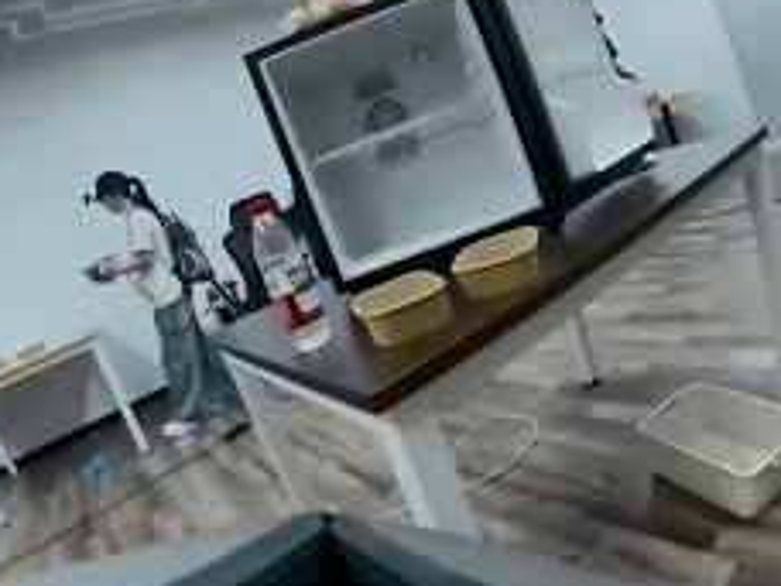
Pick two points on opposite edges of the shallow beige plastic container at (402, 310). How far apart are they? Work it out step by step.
True size ≈ 10.8 cm
Opposite edges: (365, 322), (448, 291)
Size in pixels = √((448 - 365)² + (322 - 291)²) = 89 px
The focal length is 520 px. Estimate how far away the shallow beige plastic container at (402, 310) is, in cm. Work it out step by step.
Depth = focal length × true size / size in pixels = 520 × 10.8 / 89 = 63.1 cm
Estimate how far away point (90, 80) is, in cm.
363.0
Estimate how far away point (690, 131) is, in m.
4.369
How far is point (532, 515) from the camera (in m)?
1.273
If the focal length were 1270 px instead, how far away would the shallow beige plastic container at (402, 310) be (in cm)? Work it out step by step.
Depth = focal length × true size / size in pixels = 1270 × 10.8 / 89 = 154.1 cm
